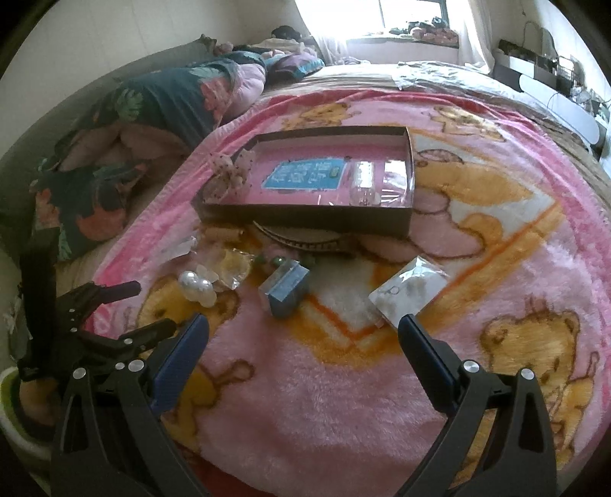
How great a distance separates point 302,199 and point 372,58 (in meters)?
2.701

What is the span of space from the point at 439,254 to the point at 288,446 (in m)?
0.223

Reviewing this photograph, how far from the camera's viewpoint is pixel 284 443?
5.28 inches

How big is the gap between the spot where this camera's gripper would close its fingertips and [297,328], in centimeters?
6.7

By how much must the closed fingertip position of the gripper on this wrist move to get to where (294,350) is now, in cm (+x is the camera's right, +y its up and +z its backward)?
(-0.8, -4.3, -4.8)

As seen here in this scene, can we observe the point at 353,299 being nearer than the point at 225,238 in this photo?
Yes

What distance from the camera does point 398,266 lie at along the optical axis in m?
0.213

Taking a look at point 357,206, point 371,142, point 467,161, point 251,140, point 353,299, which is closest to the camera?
point 353,299

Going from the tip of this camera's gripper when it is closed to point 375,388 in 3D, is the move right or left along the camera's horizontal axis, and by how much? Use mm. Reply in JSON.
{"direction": "right", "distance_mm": 52}

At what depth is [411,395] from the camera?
133mm

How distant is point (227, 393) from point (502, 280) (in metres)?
0.278

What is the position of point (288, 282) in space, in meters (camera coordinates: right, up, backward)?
(-0.012, -0.026, -0.192)

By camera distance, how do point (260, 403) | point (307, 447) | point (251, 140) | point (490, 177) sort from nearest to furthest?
1. point (307, 447)
2. point (260, 403)
3. point (490, 177)
4. point (251, 140)

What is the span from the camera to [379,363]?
156mm

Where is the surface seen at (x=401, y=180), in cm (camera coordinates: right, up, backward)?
(13.5, 9.7, -29.1)

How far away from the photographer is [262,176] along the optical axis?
381mm

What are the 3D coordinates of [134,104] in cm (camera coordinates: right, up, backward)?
(-41.0, 35.6, -37.2)

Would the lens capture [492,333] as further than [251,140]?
No

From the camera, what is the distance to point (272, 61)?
105.0 centimetres

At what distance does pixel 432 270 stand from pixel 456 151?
28.8 centimetres

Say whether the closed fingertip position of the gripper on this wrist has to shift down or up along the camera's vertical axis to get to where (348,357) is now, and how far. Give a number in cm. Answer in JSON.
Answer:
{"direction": "down", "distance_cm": 4.5}

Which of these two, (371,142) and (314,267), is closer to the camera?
(314,267)

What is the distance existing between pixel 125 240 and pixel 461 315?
0.542 meters

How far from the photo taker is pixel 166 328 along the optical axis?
0.533 ft

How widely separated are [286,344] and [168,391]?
0.124m

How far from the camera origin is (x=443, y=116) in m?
0.423

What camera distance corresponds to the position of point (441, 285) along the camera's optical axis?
174 millimetres
